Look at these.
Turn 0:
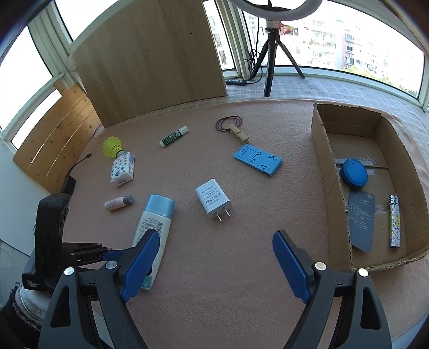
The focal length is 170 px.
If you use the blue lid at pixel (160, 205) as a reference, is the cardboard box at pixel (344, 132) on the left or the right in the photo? right
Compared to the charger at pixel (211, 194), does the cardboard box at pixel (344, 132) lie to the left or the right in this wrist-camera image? right
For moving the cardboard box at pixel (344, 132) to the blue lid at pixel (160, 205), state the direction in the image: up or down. down
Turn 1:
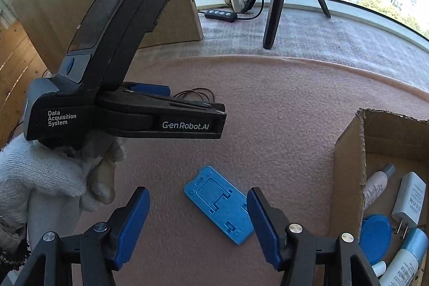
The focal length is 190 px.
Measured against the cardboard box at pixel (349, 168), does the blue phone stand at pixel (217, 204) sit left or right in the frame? left
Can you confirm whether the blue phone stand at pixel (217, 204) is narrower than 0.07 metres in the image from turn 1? yes
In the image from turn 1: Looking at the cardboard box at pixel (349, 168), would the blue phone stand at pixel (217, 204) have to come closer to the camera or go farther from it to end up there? closer
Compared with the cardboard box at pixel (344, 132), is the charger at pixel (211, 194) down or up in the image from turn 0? down
